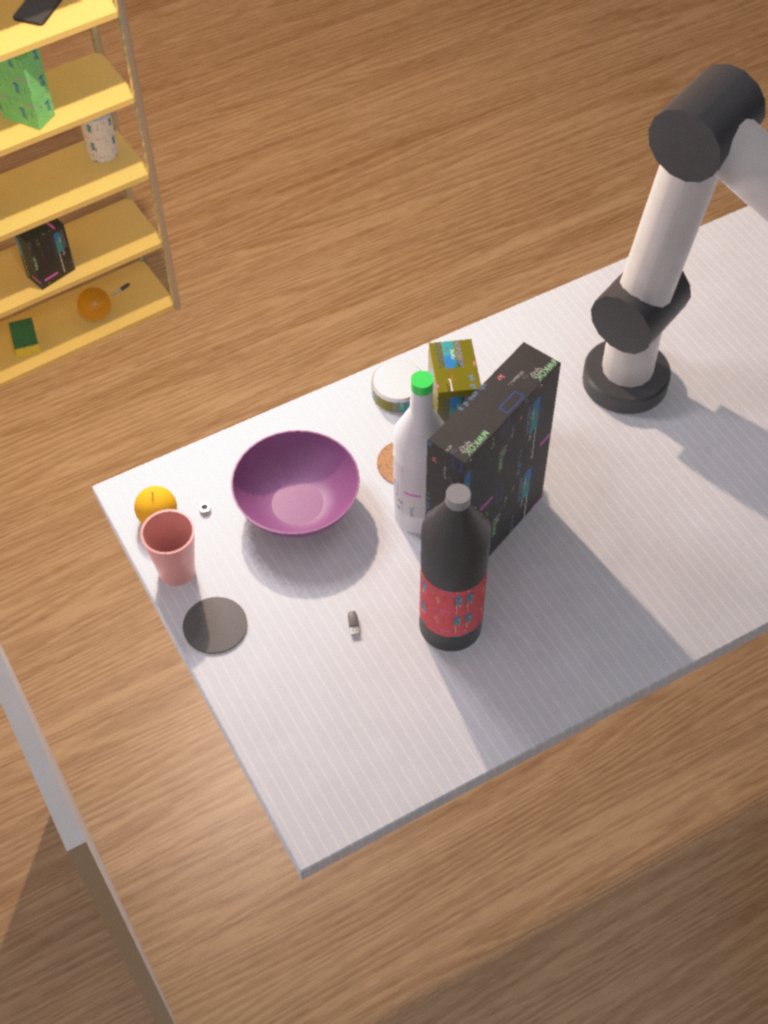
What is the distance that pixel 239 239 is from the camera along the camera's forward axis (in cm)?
362.4

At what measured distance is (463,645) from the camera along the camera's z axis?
1909 mm

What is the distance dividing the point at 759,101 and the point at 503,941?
1.566m

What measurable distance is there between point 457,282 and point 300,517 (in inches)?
64.04

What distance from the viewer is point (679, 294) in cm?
202.1

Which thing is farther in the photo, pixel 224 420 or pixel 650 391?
pixel 224 420

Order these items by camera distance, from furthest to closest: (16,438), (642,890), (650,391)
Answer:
(16,438), (642,890), (650,391)

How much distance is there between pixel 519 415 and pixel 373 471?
1.194 feet

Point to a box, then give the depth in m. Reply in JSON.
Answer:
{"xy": [499, 442], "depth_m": 1.784}

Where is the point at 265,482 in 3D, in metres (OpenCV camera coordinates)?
(-0.176, -0.044, 2.071)

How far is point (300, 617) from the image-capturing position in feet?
6.399

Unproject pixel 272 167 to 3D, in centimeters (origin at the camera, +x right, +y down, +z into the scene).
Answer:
(-30.3, -93.6, 378.2)

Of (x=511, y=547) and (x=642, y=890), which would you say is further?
(x=642, y=890)

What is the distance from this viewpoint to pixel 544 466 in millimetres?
1994

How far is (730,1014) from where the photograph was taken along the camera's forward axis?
248.5 centimetres

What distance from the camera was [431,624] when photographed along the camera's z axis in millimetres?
1877

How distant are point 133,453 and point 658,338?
1.523m

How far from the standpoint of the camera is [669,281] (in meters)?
1.949
